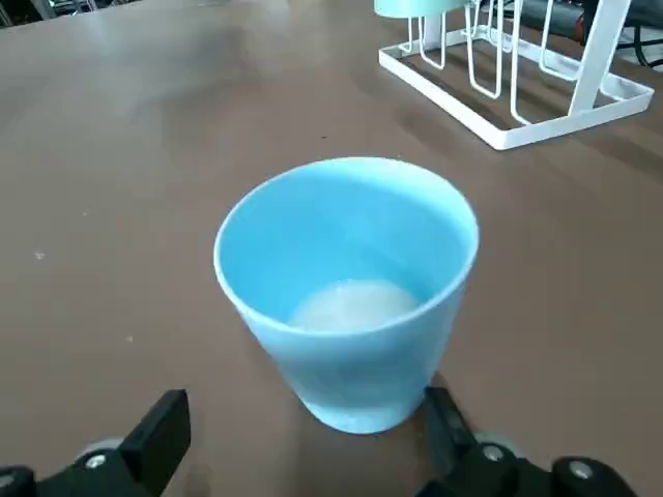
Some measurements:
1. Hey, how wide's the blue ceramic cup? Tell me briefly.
Around 3.0 inches across.
